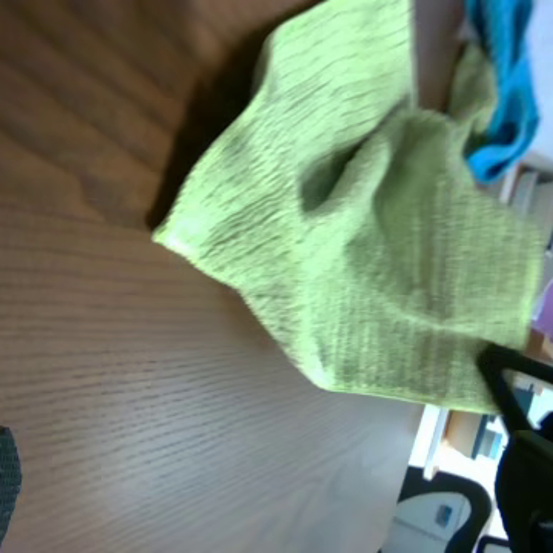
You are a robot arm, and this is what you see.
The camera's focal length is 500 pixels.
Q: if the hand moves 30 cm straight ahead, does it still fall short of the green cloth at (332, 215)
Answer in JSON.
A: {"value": false}
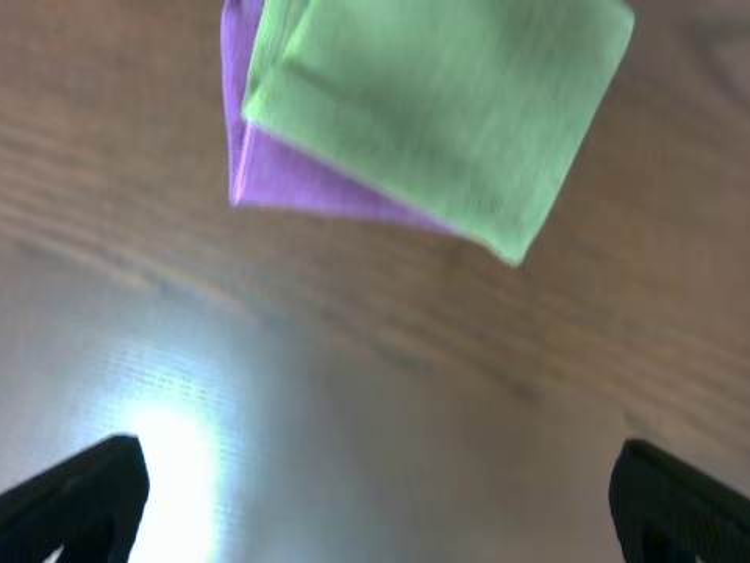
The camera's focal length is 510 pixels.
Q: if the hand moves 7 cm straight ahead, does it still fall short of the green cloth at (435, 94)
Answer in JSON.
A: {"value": true}
